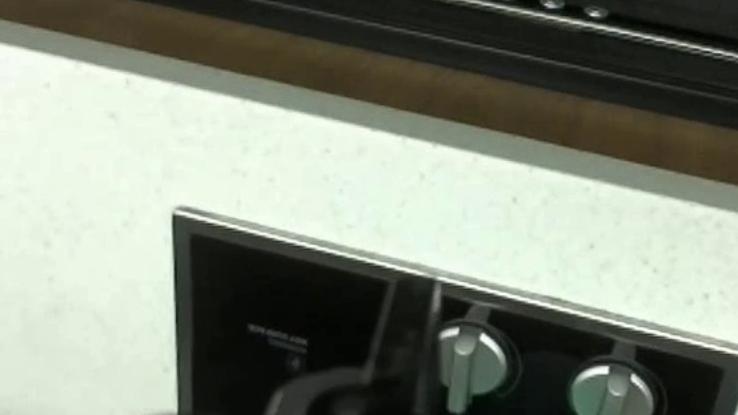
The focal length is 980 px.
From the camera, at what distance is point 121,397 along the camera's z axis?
0.61 metres

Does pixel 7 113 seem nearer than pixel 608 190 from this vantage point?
No

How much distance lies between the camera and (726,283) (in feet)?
1.43

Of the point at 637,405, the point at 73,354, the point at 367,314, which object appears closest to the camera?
the point at 637,405

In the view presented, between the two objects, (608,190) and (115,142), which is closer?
(608,190)

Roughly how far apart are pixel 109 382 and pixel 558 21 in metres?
0.35

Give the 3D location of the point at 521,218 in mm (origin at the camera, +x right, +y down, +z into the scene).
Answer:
(73, 5, 460)

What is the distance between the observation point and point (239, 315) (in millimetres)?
545

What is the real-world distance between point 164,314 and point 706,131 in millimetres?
320

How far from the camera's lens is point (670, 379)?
1.536 ft

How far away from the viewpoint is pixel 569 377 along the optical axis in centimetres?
48.7

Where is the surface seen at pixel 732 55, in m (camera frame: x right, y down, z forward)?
(0.230, -0.097, 0.594)

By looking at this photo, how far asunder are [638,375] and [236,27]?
32.1 cm

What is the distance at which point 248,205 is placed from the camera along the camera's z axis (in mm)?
512

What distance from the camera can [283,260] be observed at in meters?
0.52

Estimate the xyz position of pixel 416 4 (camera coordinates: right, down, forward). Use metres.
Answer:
(0.031, -0.130, 0.627)

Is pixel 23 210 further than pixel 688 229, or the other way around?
pixel 23 210

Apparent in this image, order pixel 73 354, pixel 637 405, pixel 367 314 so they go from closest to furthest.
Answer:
pixel 637 405 → pixel 367 314 → pixel 73 354

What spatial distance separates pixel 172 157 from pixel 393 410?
41.3 cm

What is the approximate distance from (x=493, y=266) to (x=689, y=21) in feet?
0.87

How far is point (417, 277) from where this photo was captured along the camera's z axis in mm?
488

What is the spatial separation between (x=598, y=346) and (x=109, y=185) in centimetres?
26.7

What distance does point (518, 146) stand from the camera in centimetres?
45.6
